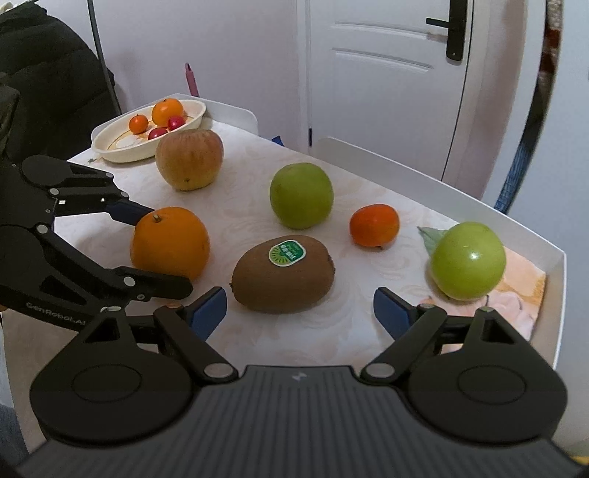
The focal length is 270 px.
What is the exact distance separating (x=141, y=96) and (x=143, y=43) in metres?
0.207

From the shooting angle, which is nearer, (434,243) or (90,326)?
(90,326)

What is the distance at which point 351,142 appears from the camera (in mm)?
1330

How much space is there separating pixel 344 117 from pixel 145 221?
127.6 cm

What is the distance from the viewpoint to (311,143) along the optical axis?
1.542 metres

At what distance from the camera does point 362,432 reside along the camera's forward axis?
0.038m

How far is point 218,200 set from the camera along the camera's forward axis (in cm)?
26.5

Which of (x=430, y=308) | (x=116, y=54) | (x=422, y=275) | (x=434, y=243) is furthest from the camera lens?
(x=116, y=54)

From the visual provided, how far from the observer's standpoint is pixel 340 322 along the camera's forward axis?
0.549 ft

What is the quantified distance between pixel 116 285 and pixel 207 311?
2.39 inches

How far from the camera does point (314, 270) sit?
0.522ft

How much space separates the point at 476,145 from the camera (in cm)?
87.0

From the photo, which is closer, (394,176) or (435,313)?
(435,313)

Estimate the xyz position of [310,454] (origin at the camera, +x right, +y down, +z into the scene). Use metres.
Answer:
(0.002, 0.037, 0.034)

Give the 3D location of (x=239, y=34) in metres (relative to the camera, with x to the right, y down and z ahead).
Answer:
(-0.247, -0.824, 0.930)

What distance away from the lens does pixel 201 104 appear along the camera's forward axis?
41.3 centimetres

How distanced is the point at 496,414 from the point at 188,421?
0.200 ft

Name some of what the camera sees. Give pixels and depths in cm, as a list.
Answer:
- brown kiwi [284,274]: 15.5 cm
- cream bowl [122,156]: 31.5 cm
- reddish-yellow apple [190,160]: 24.4 cm
- large orange [169,243]: 16.4 cm
